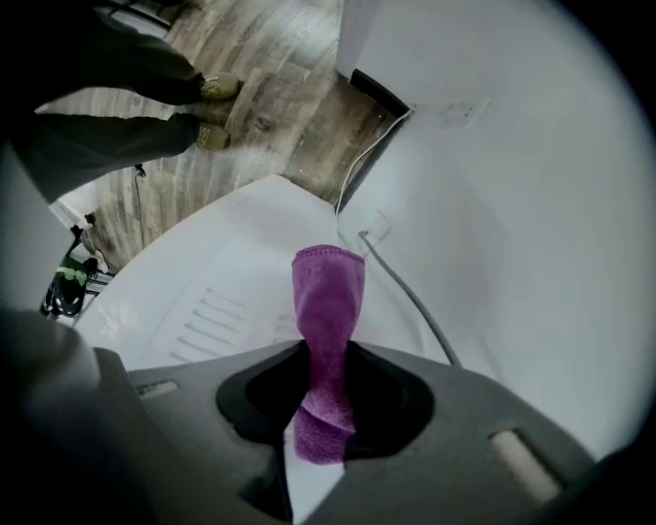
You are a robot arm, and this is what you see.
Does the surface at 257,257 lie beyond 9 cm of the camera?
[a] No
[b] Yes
b
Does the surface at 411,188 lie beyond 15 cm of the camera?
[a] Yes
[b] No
a
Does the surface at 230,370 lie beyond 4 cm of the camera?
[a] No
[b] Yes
b
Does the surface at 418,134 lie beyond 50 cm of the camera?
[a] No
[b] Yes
a
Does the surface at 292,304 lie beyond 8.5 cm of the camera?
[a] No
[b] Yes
b
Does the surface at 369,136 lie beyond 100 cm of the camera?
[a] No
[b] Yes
a
